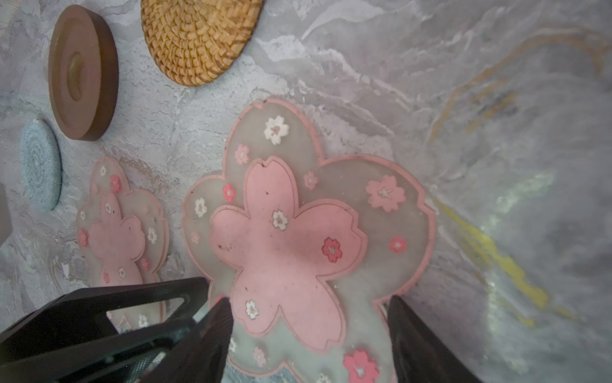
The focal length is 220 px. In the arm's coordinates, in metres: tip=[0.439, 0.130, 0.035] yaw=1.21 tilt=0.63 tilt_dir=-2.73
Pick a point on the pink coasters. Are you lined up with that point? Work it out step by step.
Pink coasters: pixel (287, 238)
Where the gripper would land if lowered vertically: (321, 290)
Error right in the picture ≈ -0.018 m
Error up in the picture ≈ 0.023 m
Picture right, in the arm's axes = (cos(yaw), sin(yaw)) = (cos(1.21), sin(1.21)) = (0.353, 0.936)
Picture up, in the arm's axes = (-sin(yaw), cos(yaw)) = (-0.936, 0.353)
Move = error right × picture right + error up × picture up = -0.018 × (0.353, 0.936) + 0.023 × (-0.936, 0.353) = (-0.028, -0.009) m
New position = tip + move = (0.439, 0.130) + (-0.028, -0.009) = (0.411, 0.121) m
Length of the move = √((-0.028)² + (-0.009)²) = 0.029 m
Lined up (within 0.02 m)? 0.029 ≥ 0.02, so no
